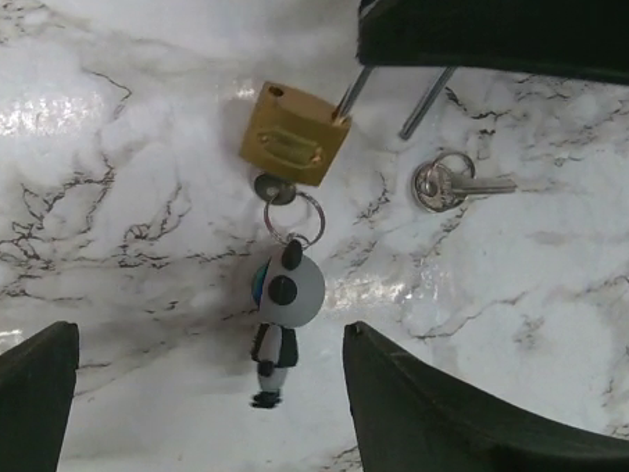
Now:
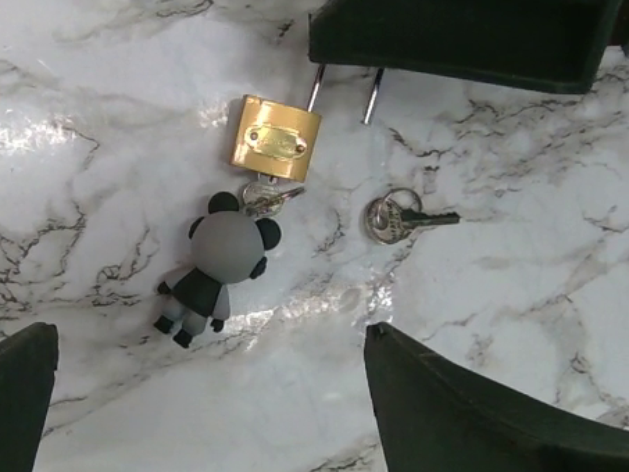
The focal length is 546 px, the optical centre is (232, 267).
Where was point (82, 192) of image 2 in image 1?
[112, 144]
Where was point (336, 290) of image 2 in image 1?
[378, 261]
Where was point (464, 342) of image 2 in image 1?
[512, 322]
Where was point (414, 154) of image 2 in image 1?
[469, 116]
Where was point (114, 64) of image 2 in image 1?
[149, 5]
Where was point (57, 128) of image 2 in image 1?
[87, 73]
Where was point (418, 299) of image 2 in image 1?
[466, 273]
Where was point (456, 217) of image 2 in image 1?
[511, 186]
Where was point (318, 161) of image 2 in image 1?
[363, 121]
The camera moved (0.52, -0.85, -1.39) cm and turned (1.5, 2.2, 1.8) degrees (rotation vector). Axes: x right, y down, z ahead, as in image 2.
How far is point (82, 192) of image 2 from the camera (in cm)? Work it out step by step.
Match in image 1: (112, 144)
Lens distortion: small
With the camera's turn undone = (112, 144) rotated by (-1.5, -2.2, -1.8) degrees = (87, 162)
Parallax in y = 162 − 192 = -30 px
Pixels from centre = 162 − 267 = -105 px
Depth = (focal length × move down − pixels from centre × move ahead) / parallax = (546 × (-0.85) − (-105) × (-1.39)) / (-30) = (-464.1 − 145.95) / (-30) = -610.05 / (-30) = 20.3 cm
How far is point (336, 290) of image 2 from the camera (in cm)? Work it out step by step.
Match in image 1: (378, 261)
Lens distortion: small
With the camera's turn undone = (378, 261) rotated by (-1.5, -2.2, -1.8) degrees = (356, 271)
Parallax in x = 356 − 336 = 20 px
Pixels from centre = 356 − 232 = 124 px
Depth = (focal length × move right − pixels from centre × move ahead) / parallax = (546 × 0.52 − 124 × (-1.39)) / 20 = (283.92 − (-172.36)) / 20 = 456.28 / 20 = 22.8 cm
